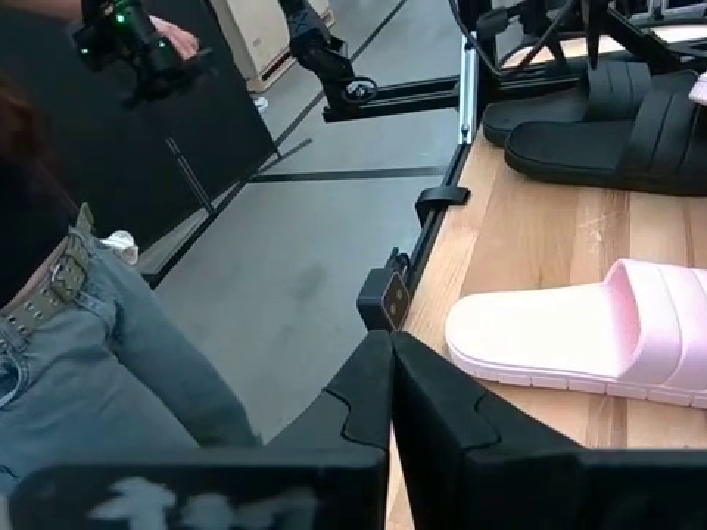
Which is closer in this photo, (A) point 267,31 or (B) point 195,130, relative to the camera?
(B) point 195,130

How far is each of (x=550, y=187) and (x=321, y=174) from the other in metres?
1.89

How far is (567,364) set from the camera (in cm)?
34.3

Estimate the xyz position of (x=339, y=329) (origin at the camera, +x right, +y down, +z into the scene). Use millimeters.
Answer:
(-47, 209, 1548)

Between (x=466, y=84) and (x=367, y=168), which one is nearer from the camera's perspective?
(x=466, y=84)

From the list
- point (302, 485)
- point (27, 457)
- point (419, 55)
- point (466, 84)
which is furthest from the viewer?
point (419, 55)

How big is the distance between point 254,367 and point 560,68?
4.019 ft

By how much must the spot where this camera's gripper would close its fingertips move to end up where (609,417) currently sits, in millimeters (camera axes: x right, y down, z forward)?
(169, 87, 221)

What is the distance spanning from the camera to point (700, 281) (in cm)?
32.9

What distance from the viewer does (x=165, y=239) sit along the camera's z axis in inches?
89.70

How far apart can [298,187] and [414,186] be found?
0.61 meters

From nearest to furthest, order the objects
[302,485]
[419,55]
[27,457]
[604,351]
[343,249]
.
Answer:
[302,485] < [604,351] < [27,457] < [343,249] < [419,55]

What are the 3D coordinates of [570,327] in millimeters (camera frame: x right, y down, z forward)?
(165, 48, 363)

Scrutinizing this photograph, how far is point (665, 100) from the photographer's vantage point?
480 mm

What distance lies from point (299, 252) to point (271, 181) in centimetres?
68.2

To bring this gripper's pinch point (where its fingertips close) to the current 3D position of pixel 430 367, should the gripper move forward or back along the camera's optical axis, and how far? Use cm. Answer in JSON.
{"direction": "back", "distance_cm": 2.6}

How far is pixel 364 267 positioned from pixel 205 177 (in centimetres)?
106.0

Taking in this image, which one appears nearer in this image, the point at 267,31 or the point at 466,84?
the point at 466,84

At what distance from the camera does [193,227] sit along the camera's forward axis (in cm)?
228.8

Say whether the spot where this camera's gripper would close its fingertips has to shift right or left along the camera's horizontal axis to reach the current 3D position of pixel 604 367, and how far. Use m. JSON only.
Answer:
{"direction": "right", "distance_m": 0.166}

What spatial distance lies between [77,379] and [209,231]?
5.861 ft

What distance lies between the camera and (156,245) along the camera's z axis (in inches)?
88.63

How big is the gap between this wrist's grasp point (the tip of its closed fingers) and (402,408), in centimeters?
2.4

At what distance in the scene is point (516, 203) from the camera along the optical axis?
20.61 inches

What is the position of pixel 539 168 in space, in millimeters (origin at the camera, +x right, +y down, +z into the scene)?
(204, -106, 525)

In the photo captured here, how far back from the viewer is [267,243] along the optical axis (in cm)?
204.1

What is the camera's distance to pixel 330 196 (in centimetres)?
216.5
